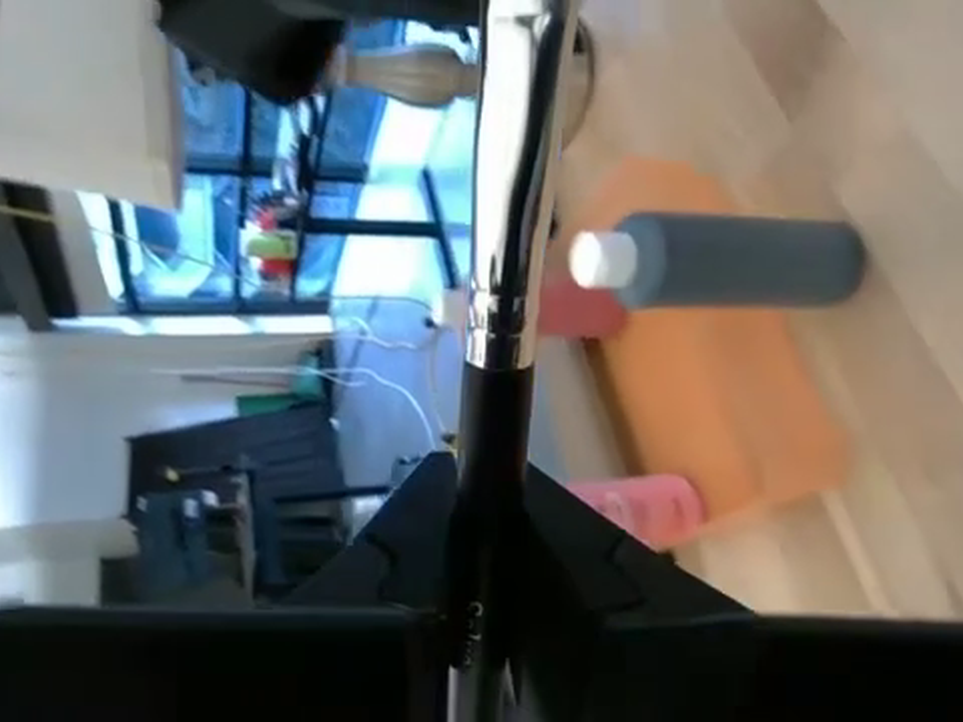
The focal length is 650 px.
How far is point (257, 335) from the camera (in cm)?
486.1
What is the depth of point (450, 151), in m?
3.094
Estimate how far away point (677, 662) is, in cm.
4.4
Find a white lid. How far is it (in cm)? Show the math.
Position in the image: (604, 251)
Endpoints: (568, 259), (636, 259)
Size in pixels = 636 − 568 = 68 px
True size ≈ 3.3 cm
Depth = focal length × true size ÷ size in pixels = 650 × 3.3 ÷ 68 = 31.5 cm
